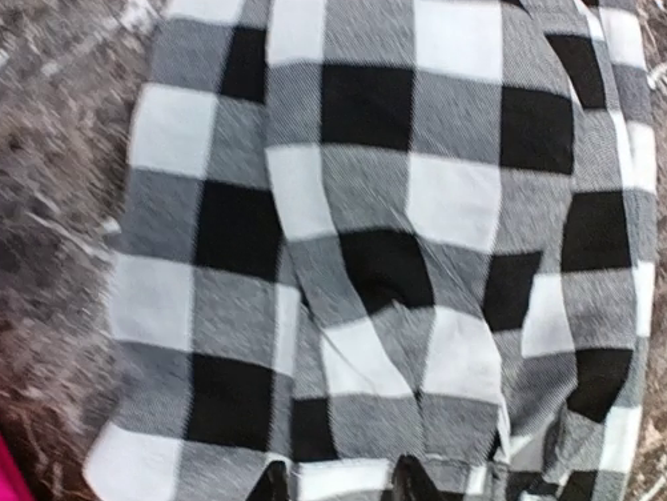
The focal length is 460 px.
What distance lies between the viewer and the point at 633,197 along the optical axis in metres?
0.200

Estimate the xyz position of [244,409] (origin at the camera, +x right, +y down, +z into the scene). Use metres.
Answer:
(-0.038, 0.069, 0.187)

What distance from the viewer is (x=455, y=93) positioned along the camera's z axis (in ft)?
0.580

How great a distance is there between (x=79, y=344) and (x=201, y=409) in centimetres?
7.2

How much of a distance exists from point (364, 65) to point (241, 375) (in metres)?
0.139

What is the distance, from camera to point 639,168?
201 mm

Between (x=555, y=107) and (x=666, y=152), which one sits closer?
(x=555, y=107)

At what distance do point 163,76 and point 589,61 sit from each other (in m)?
0.204

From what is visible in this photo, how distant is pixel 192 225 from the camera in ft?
0.625

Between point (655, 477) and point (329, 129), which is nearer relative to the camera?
point (329, 129)

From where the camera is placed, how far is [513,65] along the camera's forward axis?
6.95 inches

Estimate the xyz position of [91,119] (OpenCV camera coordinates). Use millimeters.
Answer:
(-119, -64, 196)

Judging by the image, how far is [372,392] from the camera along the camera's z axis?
7.57 inches

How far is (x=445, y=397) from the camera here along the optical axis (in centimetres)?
19.2

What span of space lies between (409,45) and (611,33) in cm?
13.2

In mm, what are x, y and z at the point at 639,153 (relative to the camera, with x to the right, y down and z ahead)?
(162, -50, 200)

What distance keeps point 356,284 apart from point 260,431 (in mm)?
76

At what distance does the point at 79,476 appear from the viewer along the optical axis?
0.196 meters

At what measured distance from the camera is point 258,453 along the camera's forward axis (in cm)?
18.3

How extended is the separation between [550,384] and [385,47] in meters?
0.171

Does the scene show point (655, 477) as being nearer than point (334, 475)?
No
